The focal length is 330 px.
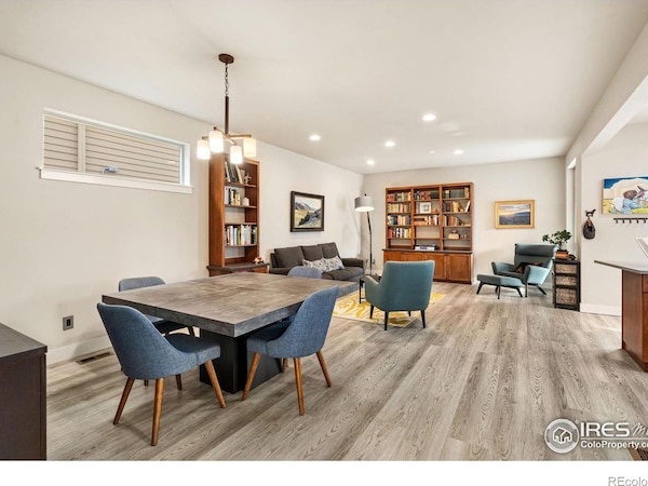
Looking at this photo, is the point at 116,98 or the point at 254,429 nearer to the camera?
the point at 254,429

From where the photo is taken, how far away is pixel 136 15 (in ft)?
7.30

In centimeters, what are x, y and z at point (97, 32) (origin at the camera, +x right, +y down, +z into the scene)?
(-162, -151, 242)

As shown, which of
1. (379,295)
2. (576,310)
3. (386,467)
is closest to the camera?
(386,467)

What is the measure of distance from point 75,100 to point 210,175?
157cm

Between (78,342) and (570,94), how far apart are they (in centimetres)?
552

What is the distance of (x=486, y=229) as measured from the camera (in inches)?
279

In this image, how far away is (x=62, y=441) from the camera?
189cm

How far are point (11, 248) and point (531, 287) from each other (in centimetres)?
777

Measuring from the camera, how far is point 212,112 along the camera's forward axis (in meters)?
4.02

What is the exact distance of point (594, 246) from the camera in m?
4.44

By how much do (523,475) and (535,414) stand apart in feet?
4.95

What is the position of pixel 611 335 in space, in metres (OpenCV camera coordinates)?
(3.18, 1.02, 3.59)

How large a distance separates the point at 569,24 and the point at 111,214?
4.21 metres

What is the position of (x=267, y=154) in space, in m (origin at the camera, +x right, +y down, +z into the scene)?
(-0.93, -1.45, 5.49)

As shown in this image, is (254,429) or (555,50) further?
(555,50)

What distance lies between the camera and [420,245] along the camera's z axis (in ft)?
25.4

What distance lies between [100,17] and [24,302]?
236 cm

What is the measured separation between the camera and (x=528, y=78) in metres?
3.04

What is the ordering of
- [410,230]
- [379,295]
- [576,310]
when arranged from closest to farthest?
[379,295]
[576,310]
[410,230]

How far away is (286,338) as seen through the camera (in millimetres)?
2092

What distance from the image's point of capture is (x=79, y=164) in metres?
3.31

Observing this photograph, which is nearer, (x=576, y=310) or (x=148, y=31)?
(x=148, y=31)
